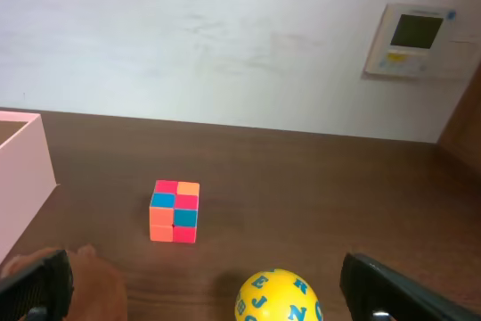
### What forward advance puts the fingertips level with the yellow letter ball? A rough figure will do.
3 in

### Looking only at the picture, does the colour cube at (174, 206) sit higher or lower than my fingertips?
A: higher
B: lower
A

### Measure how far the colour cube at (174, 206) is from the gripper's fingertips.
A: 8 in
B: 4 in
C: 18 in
A

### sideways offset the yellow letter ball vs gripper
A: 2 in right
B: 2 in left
A

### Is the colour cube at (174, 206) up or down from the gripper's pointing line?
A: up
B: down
B

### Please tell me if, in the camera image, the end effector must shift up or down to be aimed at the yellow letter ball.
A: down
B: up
A

